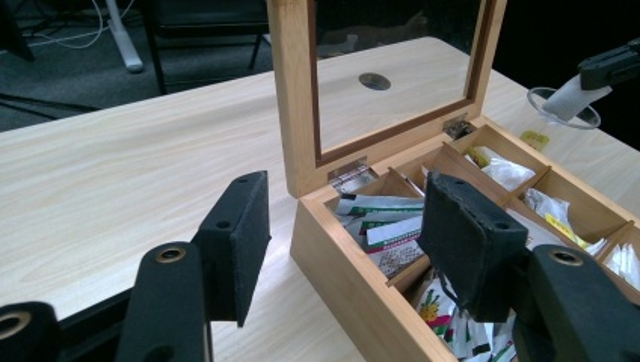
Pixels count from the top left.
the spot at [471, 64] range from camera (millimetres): 299
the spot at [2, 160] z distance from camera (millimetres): 297
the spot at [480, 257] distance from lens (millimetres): 74
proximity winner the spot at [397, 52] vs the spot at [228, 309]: spot at [228, 309]
